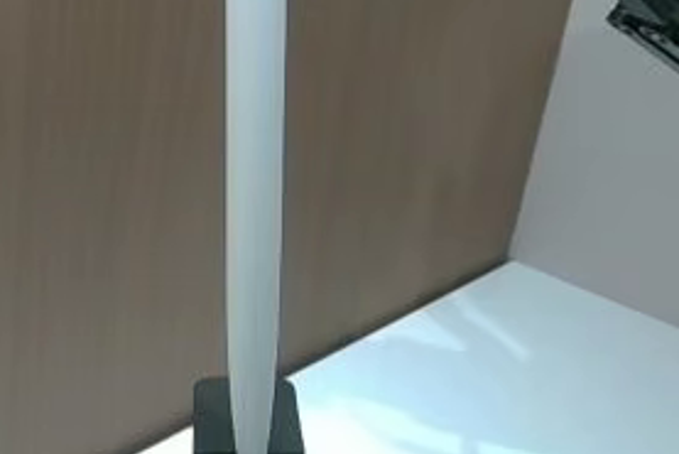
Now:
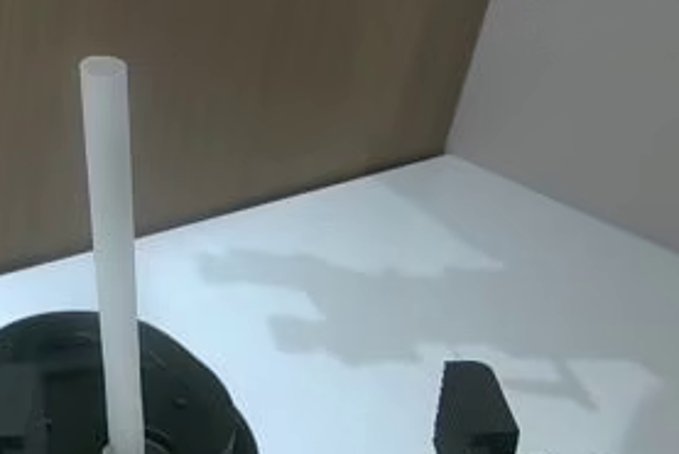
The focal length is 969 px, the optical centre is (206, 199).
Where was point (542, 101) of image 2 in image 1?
[612, 199]
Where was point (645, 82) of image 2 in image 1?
out of view
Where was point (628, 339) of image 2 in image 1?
out of view
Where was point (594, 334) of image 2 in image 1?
out of view
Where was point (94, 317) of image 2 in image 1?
out of view
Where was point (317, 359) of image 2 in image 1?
out of view
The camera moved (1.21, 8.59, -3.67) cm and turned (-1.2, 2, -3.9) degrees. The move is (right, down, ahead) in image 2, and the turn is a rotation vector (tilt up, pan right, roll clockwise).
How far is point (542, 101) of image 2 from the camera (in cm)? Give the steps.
Same point in image 1: (612, 199)
Lens distortion: small
With the camera's turn undone = (612, 199) rotated by (1.2, -2, 3.9) degrees = (573, 205)
Shift in y = 205 - 101 = 104 px
Pixels from centre = 205 - 199 = 6 px
Depth = (focal length * move down - pixels from centre * move ahead) / shift = (969 * 8.59 - 6 * (-3.67)) / 104 = (8323.71 - (-22.02)) / 104 = 8345.73 / 104 = 80.2 cm
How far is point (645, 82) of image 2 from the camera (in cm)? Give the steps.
Same point in image 1: out of view, so can't triangulate
Depth ~ 74.5 cm
